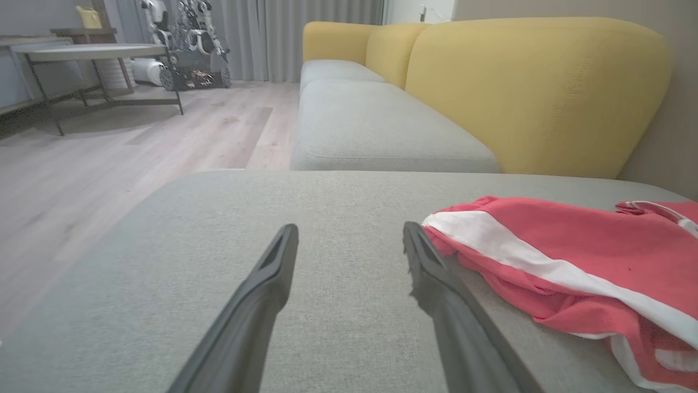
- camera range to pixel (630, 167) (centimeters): 69.7
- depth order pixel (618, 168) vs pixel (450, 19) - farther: pixel (450, 19)
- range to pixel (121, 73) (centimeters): 237.2
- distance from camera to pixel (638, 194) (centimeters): 49.5
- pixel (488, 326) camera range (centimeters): 6.2
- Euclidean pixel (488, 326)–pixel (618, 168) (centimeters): 95.8
